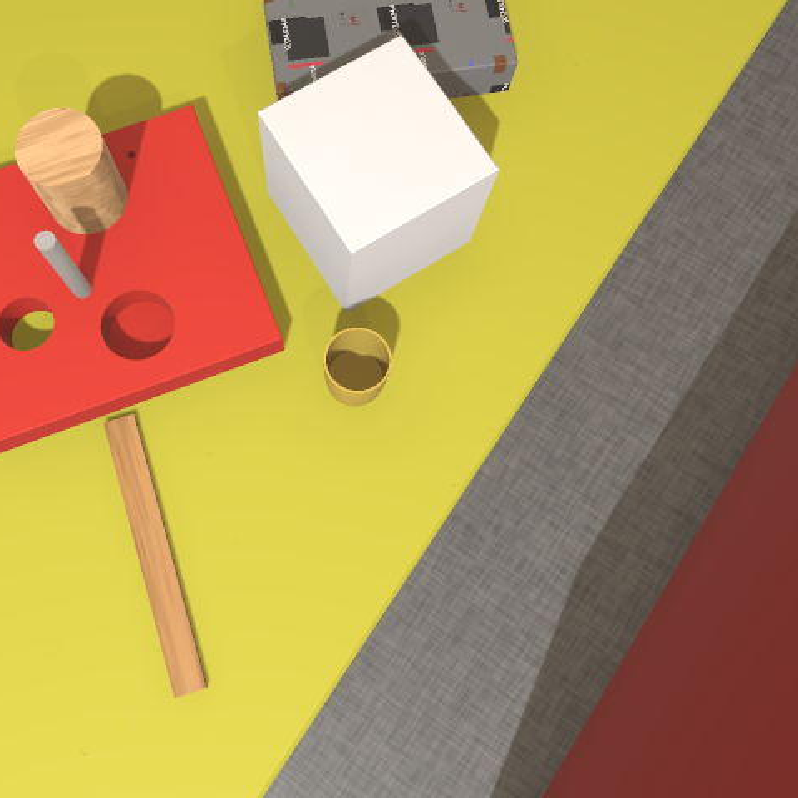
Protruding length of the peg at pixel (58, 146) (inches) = 1.9
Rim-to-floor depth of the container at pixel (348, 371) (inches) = 1.1
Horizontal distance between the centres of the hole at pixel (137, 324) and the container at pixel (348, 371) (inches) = 4.0
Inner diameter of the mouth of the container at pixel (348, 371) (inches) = 1.1
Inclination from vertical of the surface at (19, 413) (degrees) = 90
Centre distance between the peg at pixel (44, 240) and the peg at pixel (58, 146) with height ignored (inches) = 1.8
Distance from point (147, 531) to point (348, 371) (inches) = 4.7
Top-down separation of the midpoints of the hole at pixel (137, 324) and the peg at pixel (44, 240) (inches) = 1.2
